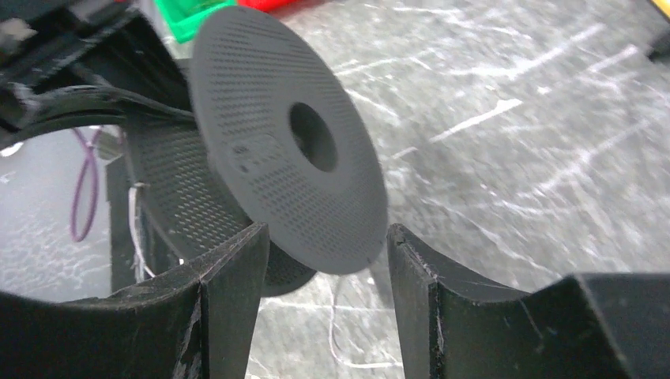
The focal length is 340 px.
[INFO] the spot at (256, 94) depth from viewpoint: 20 centimeters.
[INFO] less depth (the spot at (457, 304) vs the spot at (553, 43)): The spot at (457, 304).
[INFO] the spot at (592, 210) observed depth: 30 centimeters.
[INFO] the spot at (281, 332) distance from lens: 36 centimeters.
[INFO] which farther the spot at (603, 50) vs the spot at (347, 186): The spot at (603, 50).
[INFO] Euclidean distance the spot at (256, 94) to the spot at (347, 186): 9 centimeters.
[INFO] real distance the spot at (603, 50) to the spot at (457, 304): 40 centimeters.
